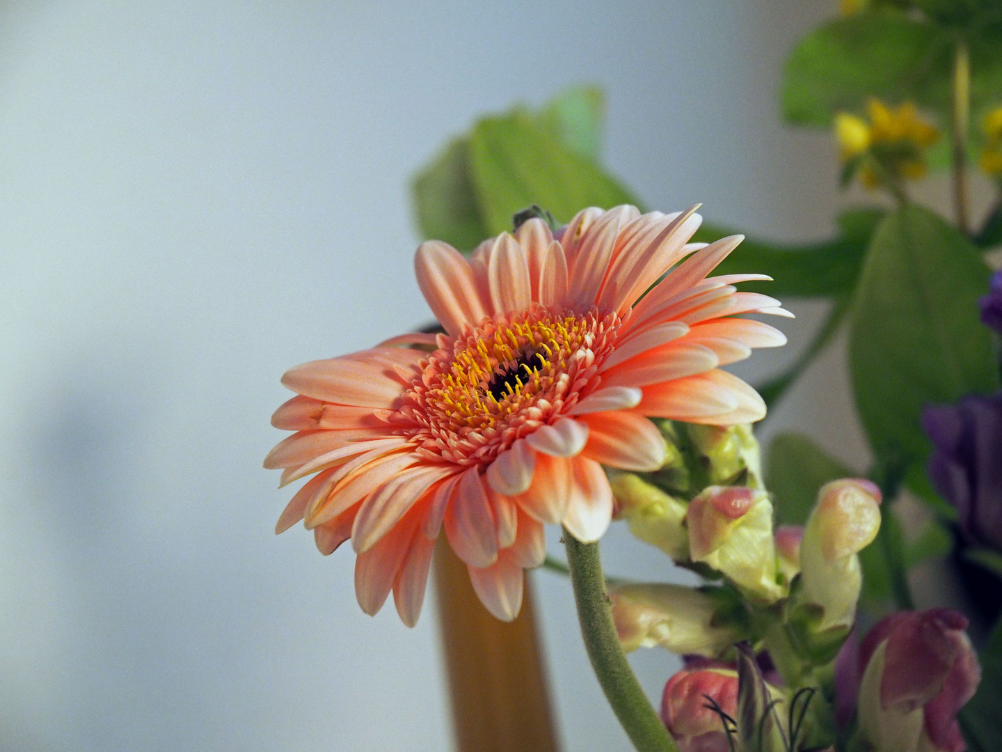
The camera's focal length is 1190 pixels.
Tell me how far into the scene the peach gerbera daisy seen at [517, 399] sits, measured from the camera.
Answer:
18.7 cm
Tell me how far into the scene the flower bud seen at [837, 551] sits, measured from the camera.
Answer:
20.3 cm
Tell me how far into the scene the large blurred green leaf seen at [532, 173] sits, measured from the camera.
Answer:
30.0 cm
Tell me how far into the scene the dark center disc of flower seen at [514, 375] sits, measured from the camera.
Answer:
19.8 cm
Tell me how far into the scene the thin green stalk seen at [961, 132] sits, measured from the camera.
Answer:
33.8 cm
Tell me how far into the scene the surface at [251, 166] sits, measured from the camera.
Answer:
39.7 cm
